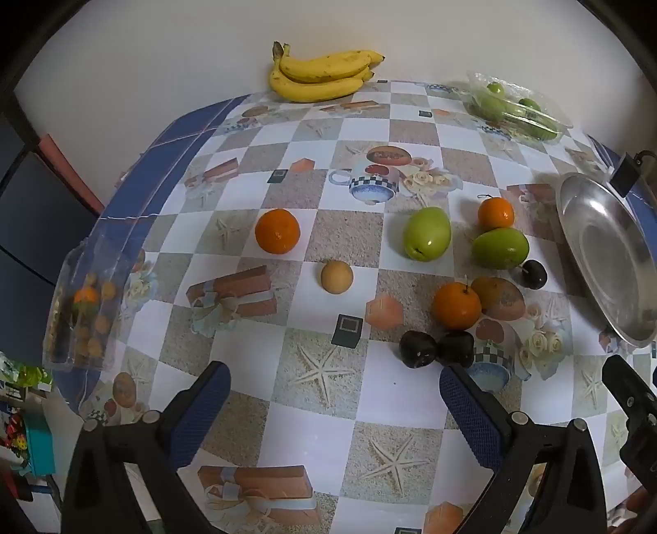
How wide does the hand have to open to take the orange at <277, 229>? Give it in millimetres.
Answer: 39 millimeters
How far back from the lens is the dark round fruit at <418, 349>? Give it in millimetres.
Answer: 157 millimeters
